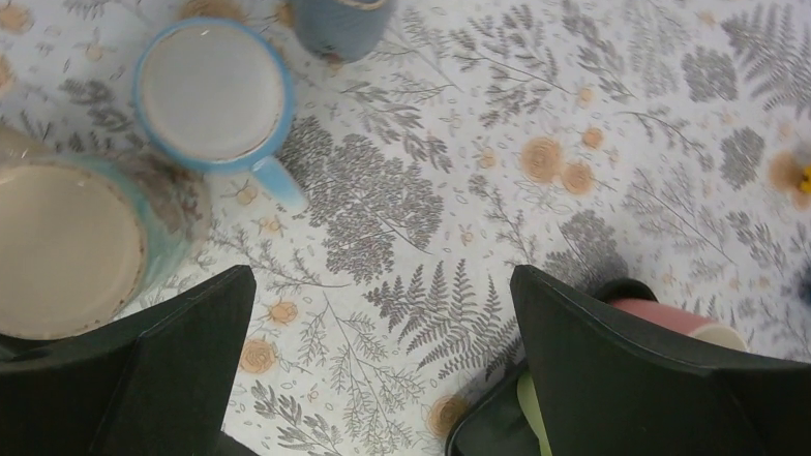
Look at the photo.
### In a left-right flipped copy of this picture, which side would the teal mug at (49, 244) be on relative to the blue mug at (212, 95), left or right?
right

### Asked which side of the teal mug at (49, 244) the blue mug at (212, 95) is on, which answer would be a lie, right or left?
left

